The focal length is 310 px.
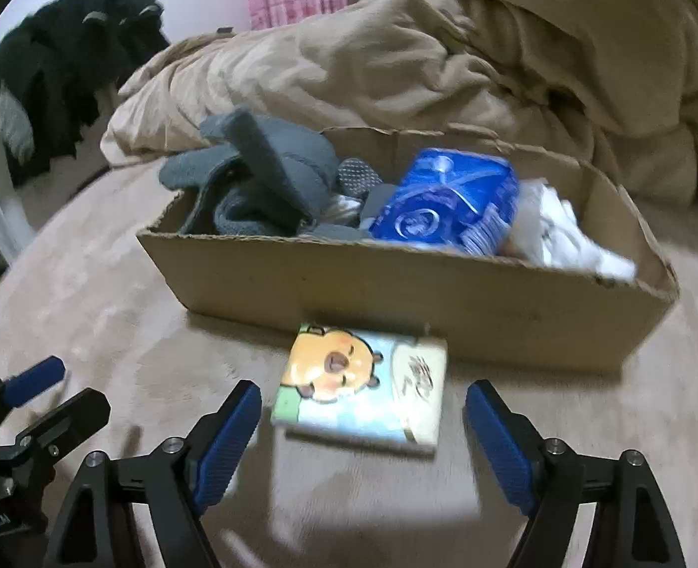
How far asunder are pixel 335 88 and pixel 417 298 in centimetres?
26.6

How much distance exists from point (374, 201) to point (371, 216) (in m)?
0.012

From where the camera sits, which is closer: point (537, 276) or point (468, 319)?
point (537, 276)

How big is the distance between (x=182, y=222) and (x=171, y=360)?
3.06 inches

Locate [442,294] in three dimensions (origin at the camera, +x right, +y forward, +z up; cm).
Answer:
(3.2, 10.3, -0.4)

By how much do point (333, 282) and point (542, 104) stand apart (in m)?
0.321

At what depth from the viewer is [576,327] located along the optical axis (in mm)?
96

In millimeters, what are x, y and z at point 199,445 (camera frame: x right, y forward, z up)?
(-41, 68, -43)

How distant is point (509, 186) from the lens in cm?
12.3

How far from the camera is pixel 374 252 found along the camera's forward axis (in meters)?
0.096

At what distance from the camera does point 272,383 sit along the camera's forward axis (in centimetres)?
13.9

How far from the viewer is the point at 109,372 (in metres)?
0.147

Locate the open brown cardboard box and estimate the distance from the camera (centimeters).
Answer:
[418,296], 10.7 centimeters

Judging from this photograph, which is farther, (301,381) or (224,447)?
(301,381)

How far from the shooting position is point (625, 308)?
0.081 m

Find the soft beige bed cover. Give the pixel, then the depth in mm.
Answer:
(592, 446), 93 mm

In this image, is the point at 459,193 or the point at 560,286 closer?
the point at 560,286

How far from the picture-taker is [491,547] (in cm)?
7.6

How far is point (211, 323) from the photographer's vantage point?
0.166 meters
